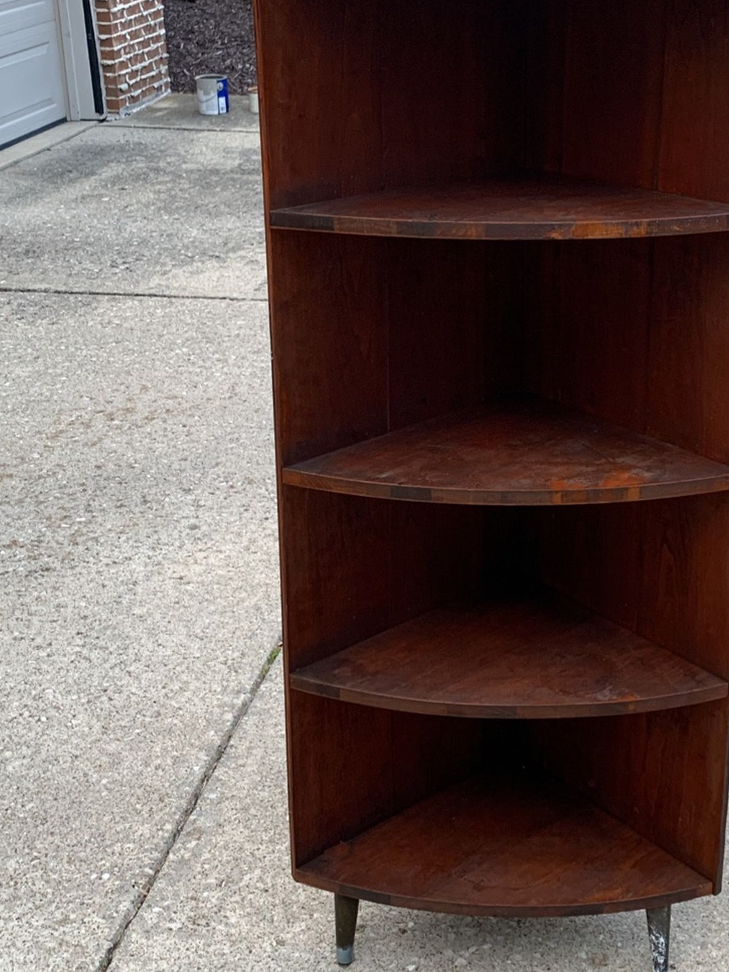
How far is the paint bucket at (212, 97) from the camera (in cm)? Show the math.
Opposite edges: (212, 74), (212, 115)
Real size ≈ 29.8 cm
Size in the image = 115 − 74 = 41 px
Focal length ≈ 1400 px
Distance from the camera = focal length × real size ÷ size in the image = 1400 × 29.8 ÷ 41 = 1017.6 cm
